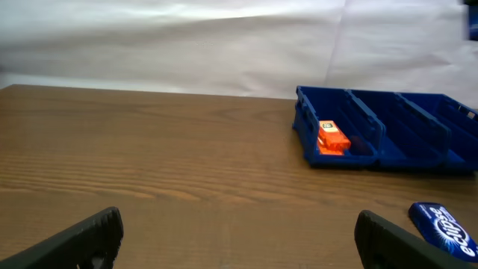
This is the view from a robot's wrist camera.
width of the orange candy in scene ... 5 cm
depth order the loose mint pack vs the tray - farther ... the tray
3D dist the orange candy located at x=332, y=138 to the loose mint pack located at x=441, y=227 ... 17 cm
